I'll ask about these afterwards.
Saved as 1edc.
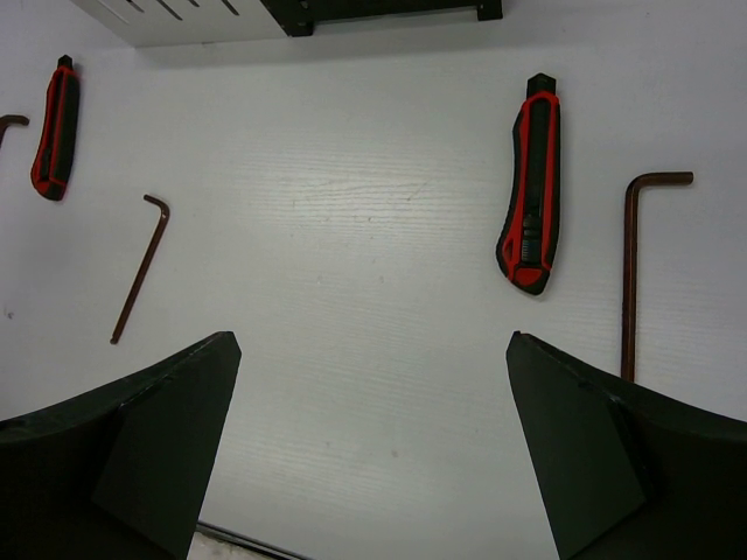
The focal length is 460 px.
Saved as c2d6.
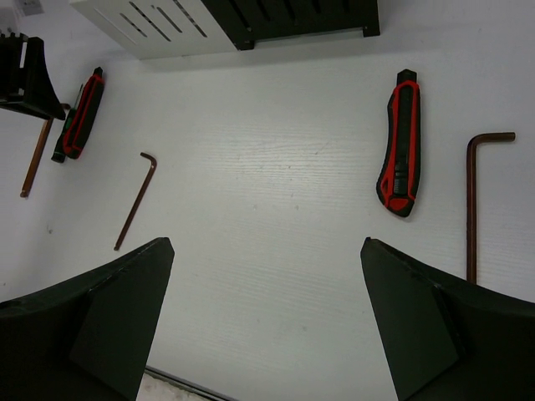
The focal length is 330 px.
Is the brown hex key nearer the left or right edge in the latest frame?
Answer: right
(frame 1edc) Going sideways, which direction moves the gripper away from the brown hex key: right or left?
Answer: right
